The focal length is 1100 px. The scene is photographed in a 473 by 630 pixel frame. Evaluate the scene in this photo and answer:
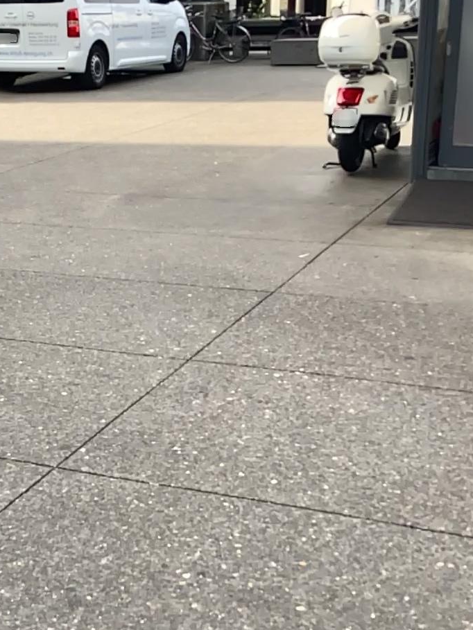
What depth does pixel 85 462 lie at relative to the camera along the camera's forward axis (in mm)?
3432

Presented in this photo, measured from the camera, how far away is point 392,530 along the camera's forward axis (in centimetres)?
302

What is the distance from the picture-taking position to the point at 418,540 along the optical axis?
296cm

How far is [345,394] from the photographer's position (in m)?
3.98

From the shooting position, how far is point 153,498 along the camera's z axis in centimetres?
320

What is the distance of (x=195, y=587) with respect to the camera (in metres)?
2.74
